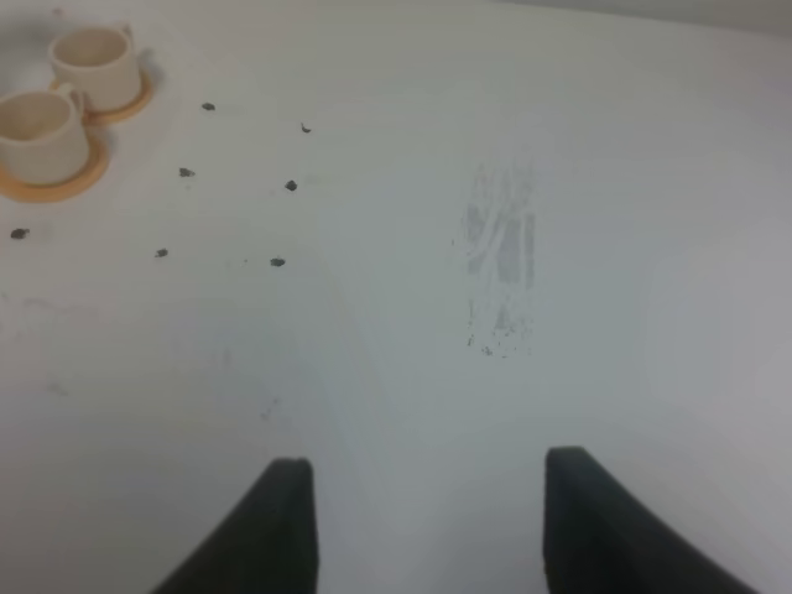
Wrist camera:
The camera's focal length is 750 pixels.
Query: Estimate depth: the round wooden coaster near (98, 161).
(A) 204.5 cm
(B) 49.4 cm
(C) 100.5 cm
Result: (B)
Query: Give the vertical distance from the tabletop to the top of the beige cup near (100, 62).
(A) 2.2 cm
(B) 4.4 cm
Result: (B)
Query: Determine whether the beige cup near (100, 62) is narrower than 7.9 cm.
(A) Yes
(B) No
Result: (A)
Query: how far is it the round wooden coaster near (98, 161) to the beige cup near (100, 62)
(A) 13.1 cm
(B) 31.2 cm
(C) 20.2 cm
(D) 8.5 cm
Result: (D)
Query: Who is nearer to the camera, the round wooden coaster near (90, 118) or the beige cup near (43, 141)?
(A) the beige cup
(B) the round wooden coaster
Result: (A)
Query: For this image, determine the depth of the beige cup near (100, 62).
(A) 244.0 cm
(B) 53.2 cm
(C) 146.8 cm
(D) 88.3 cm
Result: (B)
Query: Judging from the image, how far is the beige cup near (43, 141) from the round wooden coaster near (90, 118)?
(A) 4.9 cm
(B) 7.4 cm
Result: (B)
